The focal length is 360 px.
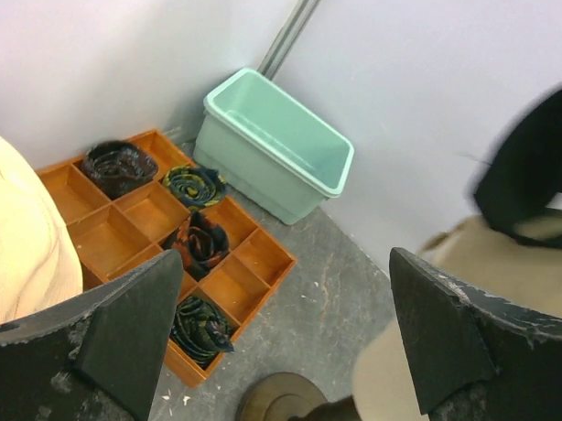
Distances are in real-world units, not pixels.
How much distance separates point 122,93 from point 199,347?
0.357m

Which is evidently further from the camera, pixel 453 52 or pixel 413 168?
pixel 413 168

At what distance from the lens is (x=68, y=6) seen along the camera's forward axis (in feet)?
1.136

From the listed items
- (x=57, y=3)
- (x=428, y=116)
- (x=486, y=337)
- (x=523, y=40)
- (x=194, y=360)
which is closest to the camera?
(x=486, y=337)

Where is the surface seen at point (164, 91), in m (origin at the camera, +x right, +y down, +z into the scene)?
(-0.187, -0.190, 0.574)

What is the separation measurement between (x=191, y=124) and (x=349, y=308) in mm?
486

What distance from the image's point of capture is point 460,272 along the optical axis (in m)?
0.250

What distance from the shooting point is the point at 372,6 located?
66.3cm

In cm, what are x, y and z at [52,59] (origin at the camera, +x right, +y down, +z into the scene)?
(-24.0, -15.9, 37.5)

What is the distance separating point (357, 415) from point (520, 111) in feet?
1.912

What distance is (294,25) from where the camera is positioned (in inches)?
28.62

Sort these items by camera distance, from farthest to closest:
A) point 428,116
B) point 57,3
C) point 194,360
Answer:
point 428,116 > point 194,360 > point 57,3

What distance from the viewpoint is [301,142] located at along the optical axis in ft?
2.661

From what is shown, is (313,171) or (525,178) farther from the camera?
(313,171)

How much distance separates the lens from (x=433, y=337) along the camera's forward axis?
0.335 ft

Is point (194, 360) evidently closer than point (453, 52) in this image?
Yes

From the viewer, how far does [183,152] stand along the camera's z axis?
701 mm

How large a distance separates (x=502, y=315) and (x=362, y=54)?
723mm

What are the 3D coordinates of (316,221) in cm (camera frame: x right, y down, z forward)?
(7.9, 2.3, 79.5)

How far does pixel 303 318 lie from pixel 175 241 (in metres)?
0.261

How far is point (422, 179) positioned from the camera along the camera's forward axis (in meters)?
0.754

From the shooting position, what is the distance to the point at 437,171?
733 millimetres

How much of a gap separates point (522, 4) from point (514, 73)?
0.107 m
